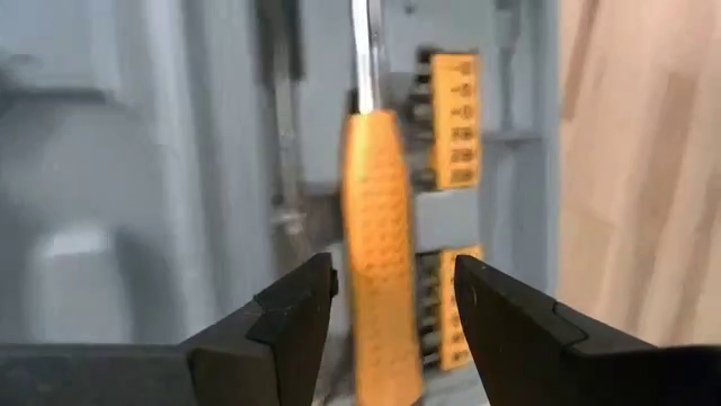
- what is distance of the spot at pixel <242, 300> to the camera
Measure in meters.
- Close to 0.134 meters.
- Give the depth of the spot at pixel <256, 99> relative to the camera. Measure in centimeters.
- Depth: 12.8 centimeters.
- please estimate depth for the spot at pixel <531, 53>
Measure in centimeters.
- 16.5 centimeters from the camera.
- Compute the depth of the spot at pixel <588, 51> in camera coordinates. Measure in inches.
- Maybe 7.1 inches.
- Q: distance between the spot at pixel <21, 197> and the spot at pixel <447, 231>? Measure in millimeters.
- Looks like 136 millimeters.
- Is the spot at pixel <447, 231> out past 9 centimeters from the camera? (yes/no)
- Yes
